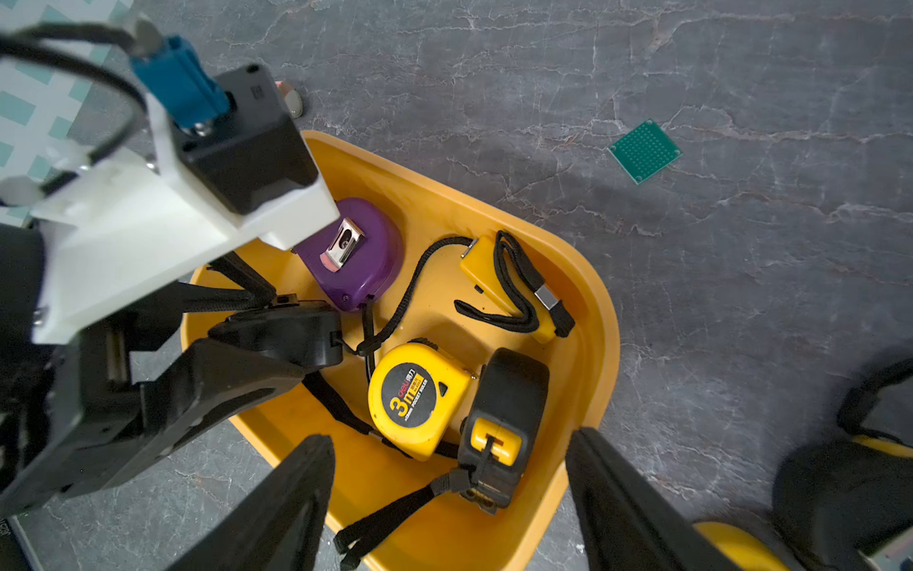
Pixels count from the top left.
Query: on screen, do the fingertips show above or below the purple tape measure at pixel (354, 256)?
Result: below
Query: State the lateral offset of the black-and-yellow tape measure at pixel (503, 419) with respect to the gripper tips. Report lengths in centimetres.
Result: 2.4 to the right
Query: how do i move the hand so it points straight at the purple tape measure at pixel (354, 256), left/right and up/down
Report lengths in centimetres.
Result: 6.7 to the left, 0.0 up
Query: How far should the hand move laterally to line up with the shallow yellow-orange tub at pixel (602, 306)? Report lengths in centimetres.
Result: 6.5 to the right
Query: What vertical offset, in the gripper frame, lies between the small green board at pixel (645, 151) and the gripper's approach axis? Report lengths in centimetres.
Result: 6.4 up
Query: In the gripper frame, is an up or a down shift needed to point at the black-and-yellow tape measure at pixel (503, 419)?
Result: down
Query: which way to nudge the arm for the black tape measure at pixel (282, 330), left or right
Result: left
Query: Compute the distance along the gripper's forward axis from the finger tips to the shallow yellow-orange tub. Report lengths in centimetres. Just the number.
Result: 5.6
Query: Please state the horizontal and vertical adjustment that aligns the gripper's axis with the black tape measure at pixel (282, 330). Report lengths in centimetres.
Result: 10.6 to the left, 3.0 down
